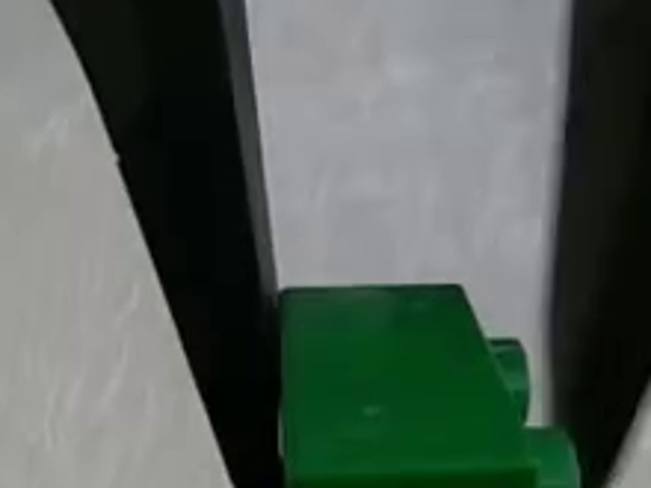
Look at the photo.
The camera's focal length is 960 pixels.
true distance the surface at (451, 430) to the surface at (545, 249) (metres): 0.21
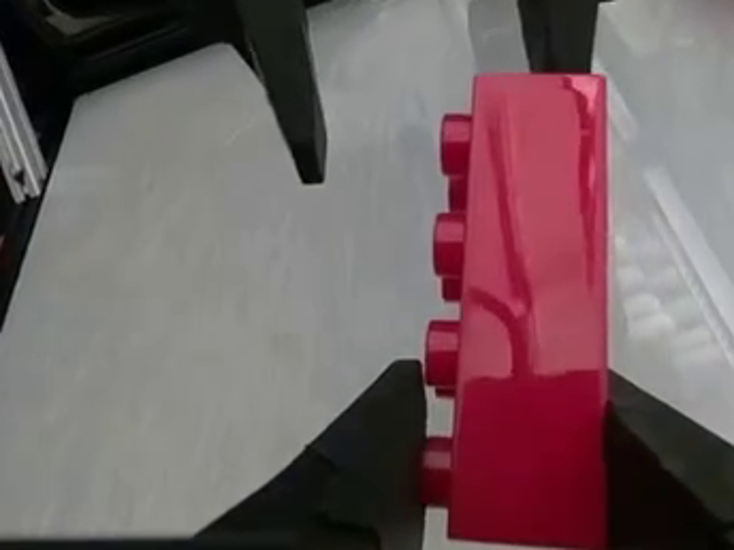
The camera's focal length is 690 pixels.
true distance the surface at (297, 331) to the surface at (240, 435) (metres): 0.06
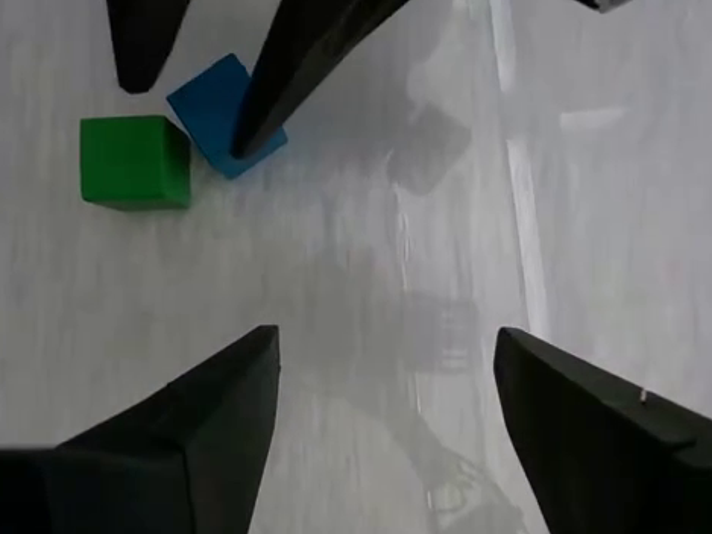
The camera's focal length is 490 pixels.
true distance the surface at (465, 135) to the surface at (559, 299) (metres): 0.08
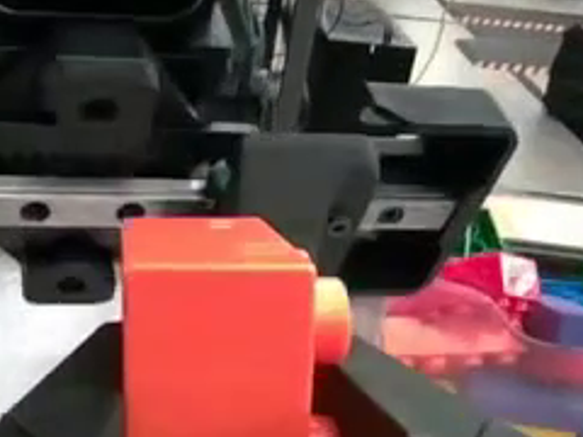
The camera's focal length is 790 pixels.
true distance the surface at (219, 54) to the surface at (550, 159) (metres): 3.28
